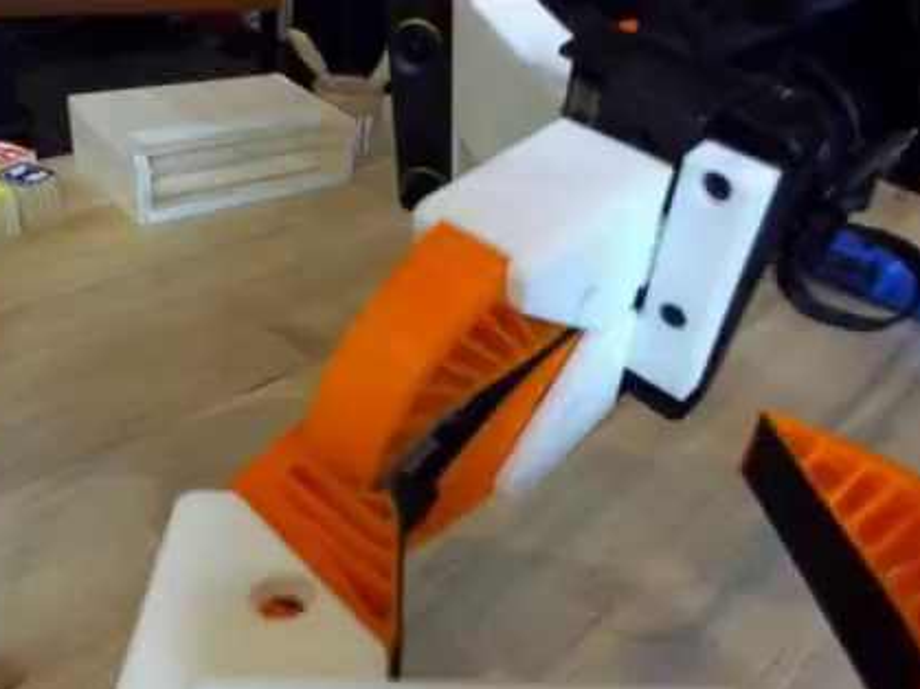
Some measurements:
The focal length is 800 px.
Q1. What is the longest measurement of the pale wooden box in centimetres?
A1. ~21.2 centimeters

